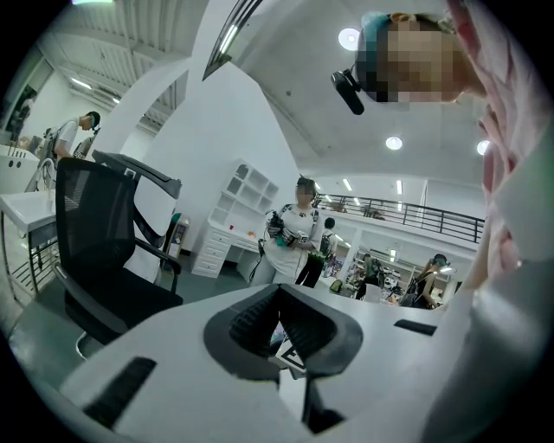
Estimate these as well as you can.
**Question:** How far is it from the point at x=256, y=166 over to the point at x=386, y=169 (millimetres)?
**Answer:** 5897 millimetres

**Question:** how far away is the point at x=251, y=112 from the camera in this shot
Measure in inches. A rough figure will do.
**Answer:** 80 inches

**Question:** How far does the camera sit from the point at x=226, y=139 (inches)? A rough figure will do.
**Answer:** 75 inches

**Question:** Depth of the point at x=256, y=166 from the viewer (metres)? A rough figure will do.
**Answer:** 2.35 metres

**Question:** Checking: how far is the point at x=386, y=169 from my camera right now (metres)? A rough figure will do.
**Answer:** 4.59 metres

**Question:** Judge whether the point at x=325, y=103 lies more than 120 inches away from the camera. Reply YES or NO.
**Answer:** YES

